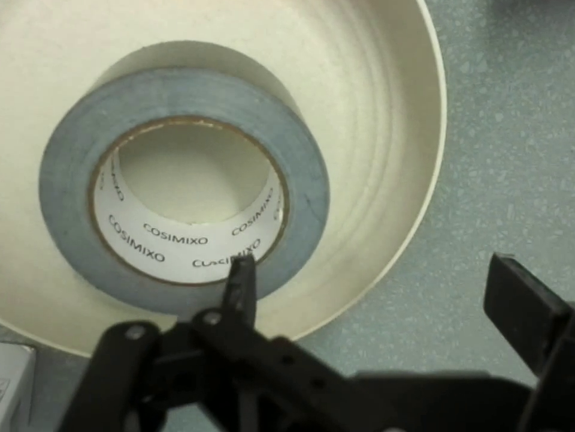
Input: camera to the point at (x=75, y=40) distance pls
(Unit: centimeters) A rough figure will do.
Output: 19 centimeters
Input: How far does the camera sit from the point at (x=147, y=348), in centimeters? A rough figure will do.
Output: 10 centimeters
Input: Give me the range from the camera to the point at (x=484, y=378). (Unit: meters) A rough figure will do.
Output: 0.10 meters
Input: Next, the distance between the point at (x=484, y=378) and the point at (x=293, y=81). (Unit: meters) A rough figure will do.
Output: 0.16 meters
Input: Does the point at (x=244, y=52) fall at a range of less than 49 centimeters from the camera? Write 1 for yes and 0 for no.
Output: 1
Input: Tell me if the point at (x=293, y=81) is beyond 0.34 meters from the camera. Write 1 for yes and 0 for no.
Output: 0
